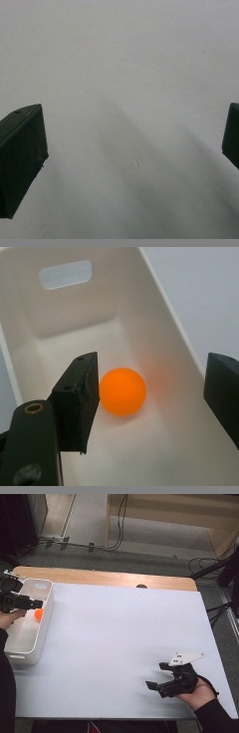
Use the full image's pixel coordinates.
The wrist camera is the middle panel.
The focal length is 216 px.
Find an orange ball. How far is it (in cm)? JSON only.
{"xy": [122, 391], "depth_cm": 18.0}
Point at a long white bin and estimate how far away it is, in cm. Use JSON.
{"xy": [153, 317], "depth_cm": 15.0}
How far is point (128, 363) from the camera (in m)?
0.215
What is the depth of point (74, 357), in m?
0.210
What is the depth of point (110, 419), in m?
0.197
